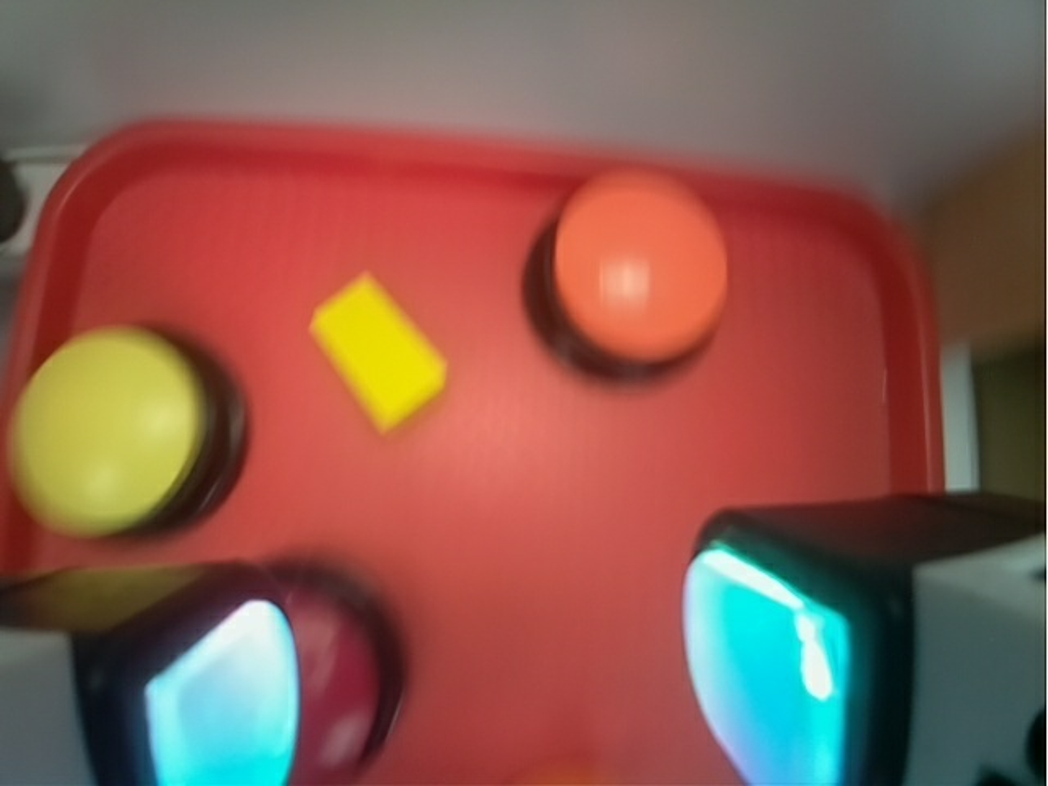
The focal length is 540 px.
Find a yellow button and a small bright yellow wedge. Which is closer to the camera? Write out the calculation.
Yellow button: pixel (102, 431), depth ≈ 18.9 cm
Small bright yellow wedge: pixel (379, 351), depth ≈ 22.5 cm
Comparison: 18.9 < 22.5
Answer: yellow button
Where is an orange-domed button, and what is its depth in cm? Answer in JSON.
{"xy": [641, 264], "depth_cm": 21.3}
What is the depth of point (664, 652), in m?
0.227
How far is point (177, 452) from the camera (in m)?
0.193
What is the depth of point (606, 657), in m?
0.224
